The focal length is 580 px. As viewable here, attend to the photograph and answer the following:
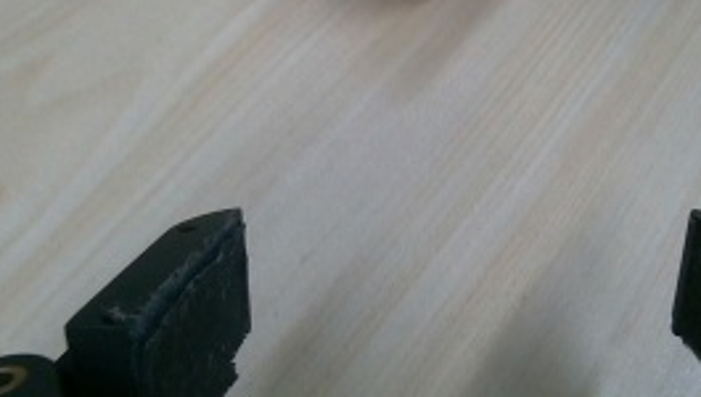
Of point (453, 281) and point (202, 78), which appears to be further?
point (202, 78)

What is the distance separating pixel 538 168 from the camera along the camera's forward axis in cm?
13.8

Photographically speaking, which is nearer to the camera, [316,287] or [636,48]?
[316,287]

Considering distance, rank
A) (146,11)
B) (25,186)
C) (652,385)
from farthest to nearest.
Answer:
(146,11), (25,186), (652,385)

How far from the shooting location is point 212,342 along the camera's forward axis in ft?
0.268

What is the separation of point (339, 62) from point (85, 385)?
0.107 m

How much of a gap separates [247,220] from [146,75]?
0.162 ft

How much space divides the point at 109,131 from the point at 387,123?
0.220 ft

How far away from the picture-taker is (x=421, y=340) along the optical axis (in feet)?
0.397

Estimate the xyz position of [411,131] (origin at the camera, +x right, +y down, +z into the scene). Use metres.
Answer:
(0.015, -0.017, 0.143)

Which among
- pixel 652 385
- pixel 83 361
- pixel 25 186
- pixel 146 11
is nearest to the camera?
pixel 83 361

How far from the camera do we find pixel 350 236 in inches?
5.18

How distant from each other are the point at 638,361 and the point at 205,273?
9.3cm

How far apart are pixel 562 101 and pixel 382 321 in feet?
0.244

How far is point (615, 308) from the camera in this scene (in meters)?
0.122

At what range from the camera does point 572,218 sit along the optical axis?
5.18 inches

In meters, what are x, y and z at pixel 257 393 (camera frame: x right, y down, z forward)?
(-0.018, 0.039, 0.118)

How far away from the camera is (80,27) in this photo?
0.523 ft

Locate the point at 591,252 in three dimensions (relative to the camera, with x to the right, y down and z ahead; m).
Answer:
(0.056, 0.013, 0.128)

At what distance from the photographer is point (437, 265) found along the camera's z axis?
0.128m

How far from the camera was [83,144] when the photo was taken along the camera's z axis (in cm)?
14.4

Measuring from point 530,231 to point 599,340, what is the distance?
2.8cm

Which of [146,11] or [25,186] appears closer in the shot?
[25,186]
